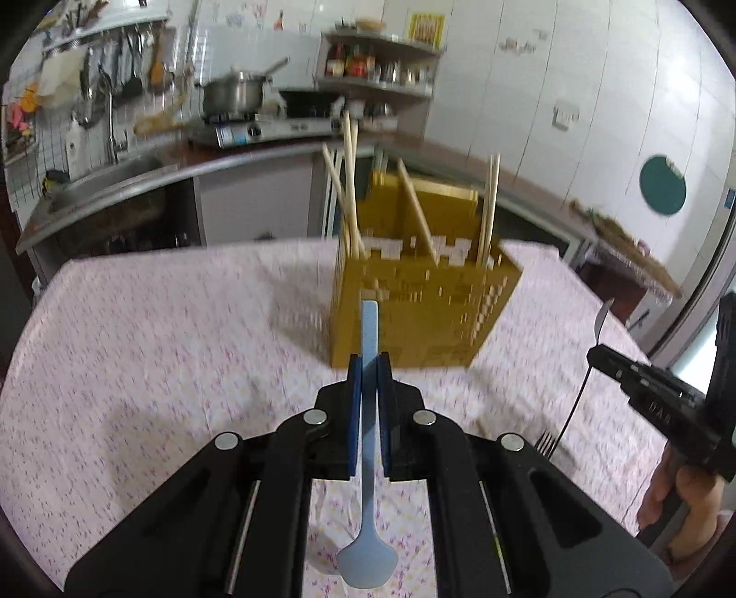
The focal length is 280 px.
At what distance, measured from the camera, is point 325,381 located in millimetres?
252

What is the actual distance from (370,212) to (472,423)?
0.723ft

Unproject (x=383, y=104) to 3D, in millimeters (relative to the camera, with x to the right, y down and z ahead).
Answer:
(103, -1241, 1572)

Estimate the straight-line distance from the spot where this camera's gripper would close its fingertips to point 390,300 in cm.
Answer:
9.4

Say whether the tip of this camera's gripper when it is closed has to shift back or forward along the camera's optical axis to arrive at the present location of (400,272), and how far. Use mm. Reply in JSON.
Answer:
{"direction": "forward", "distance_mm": 72}

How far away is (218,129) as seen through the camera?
718 millimetres

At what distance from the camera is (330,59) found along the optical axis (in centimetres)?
127.4

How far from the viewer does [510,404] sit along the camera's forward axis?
0.260 metres

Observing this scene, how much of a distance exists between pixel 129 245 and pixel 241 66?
100.1 cm

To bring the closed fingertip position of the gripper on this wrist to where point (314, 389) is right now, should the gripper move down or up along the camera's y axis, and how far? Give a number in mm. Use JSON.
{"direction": "down", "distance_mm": 51}

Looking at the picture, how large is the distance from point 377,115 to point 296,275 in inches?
66.43

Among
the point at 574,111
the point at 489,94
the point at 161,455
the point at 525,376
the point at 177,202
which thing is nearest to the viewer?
the point at 161,455

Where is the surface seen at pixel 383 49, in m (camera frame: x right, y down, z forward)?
(0.103, -1.554, 1.311)

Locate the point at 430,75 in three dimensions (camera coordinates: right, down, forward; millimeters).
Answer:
(394, -1373, 1374)

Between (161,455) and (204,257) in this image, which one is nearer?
(161,455)

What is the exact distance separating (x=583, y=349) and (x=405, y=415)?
0.410 meters

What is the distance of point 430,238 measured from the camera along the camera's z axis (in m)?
0.249

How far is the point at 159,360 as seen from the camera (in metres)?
0.220

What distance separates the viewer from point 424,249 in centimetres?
26.1

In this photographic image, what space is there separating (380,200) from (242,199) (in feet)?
2.861

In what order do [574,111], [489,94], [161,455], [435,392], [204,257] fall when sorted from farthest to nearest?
[489,94] > [574,111] > [204,257] > [435,392] > [161,455]

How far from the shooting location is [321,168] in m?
1.134

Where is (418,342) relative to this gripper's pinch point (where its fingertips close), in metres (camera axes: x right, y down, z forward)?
(0.046, 0.009, 0.124)

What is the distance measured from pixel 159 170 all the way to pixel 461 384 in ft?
3.002

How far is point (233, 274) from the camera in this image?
0.339 m

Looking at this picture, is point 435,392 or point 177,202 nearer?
point 435,392

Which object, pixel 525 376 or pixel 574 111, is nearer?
pixel 525 376
